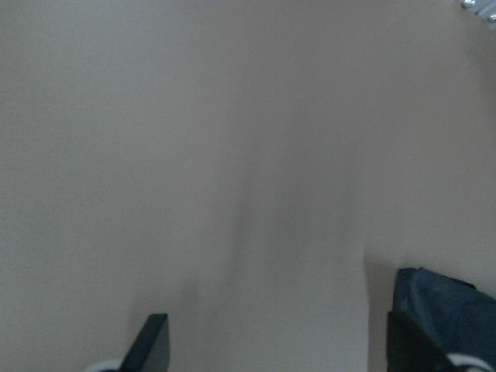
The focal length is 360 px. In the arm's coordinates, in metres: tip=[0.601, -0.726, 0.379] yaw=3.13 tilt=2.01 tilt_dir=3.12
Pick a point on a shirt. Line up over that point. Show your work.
Shirt: at (442, 311)
Going straight down, the gripper lands at: (277, 316)
Gap right in the picture ≈ 0.115 m
Gap up in the picture ≈ 0.032 m
Picture right, in the arm's axes = (cos(yaw), sin(yaw)) = (cos(3.13), sin(3.13)) = (-1.000, 0.012)
Picture up, in the arm's axes = (-sin(yaw), cos(yaw)) = (-0.012, -1.000)
Move = gap right × picture right + gap up × picture up = 0.115 × (-1.000, 0.012) + 0.032 × (-0.012, -1.000) = (-0.115, -0.031) m
Target = tip + move = (0.601, -0.726) + (-0.115, -0.031) = (0.486, -0.757) m
Length of the move = √((-0.115)² + (-0.031)²) = 0.119 m
Lined up already (within 0.02 m)? 0.119 ≥ 0.02, so no
